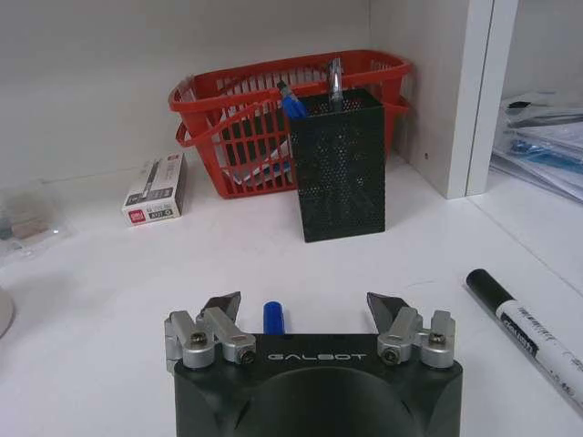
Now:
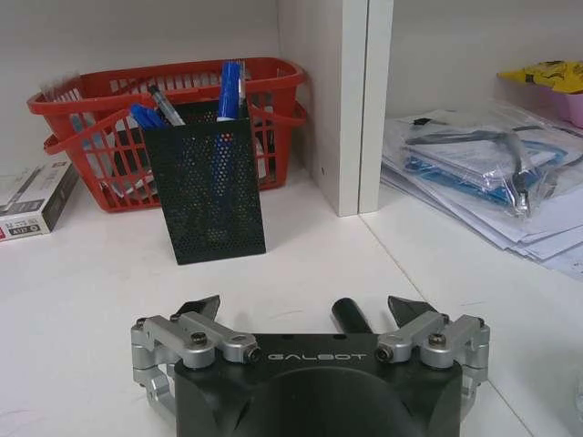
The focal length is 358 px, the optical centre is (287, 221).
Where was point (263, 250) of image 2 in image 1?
[382, 229]
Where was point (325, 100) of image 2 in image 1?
[436, 88]
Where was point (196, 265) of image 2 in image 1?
[321, 243]
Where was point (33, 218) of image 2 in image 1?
[168, 204]
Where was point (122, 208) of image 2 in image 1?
[238, 194]
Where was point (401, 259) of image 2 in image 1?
[520, 237]
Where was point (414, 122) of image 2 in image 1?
[510, 106]
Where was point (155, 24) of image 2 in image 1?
[257, 25]
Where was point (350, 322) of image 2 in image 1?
[490, 289]
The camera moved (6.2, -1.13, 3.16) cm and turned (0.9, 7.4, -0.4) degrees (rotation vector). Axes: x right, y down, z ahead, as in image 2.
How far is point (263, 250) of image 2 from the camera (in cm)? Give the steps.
Match in image 1: (382, 229)
Lens distortion: small
Corrected for the turn = (382, 229) rotated by (-0.9, -7.4, 0.4) degrees = (334, 235)
Parallax in x = 334 - 263 = 71 px
Pixels from centre = 334 - 287 = 47 px
Depth = (focal length · move right - pixels from centre · move ahead) / parallax = (358 · 6.2 - 47 · 3.16) / 71 = (2219.6 - 148.52) / 71 = 2071.08 / 71 = 29.2 cm
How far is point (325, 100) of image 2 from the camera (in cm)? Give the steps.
Match in image 1: (436, 88)
Lens distortion: small
Corrected for the turn = (436, 88) rotated by (-0.9, -7.4, 0.4) degrees = (384, 101)
Parallax in x = 384 - 325 = 59 px
Pixels from centre = 384 - 287 = 97 px
Depth = (focal length · move right - pixels from centre · move ahead) / parallax = (358 · 6.2 - 97 · 3.16) / 59 = (2219.6 - 306.52) / 59 = 1913.08 / 59 = 32.4 cm
